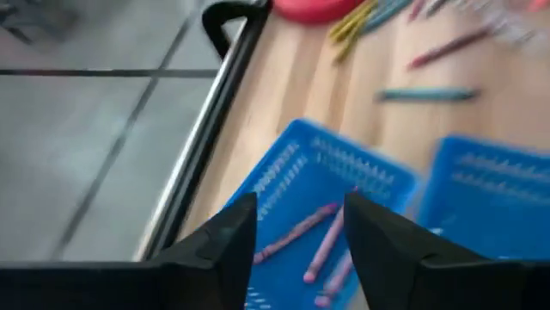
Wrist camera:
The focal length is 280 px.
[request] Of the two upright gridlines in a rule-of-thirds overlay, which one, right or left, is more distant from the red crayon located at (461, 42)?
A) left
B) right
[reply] A) left
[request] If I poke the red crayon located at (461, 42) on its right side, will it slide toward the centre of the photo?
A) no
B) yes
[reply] B) yes
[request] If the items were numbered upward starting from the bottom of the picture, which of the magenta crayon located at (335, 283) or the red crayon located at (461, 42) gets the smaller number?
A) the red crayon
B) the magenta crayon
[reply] B) the magenta crayon
